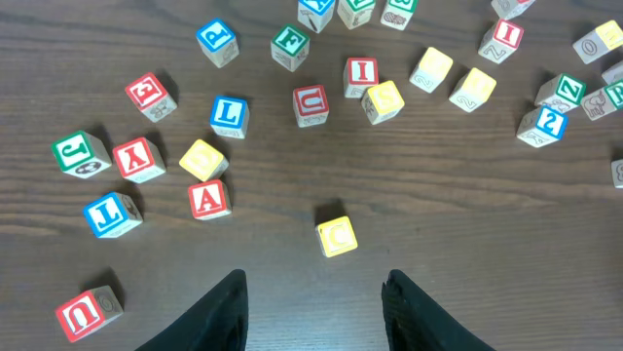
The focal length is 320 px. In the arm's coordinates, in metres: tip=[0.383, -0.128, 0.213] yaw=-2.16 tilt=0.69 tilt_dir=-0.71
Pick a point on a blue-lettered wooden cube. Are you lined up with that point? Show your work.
Blue-lettered wooden cube: at (113, 215)
Spot straight below the gripper: (289, 260)
Offset right in the picture ≈ -0.155 m
Offset up in the picture ≈ 0.037 m
Picture right, in the arm's axes = (cos(yaw), sin(yaw)) = (cos(-2.16), sin(-2.16)) = (-0.556, -0.831)
Picture up, in the arm's axes = (-sin(yaw), cos(yaw)) = (0.831, -0.556)
Move = offset right × picture right + offset up × picture up = -0.155 × (-0.556, -0.831) + 0.037 × (0.831, -0.556) = (0.117, 0.108) m
Target = tip + move = (0.383, -0.128) + (0.117, 0.108) = (0.500, -0.020) m
Length of the move = √(0.117² + 0.108²) = 0.159 m
Lined up (within 0.02 m)? 0.159 ≥ 0.02, so no
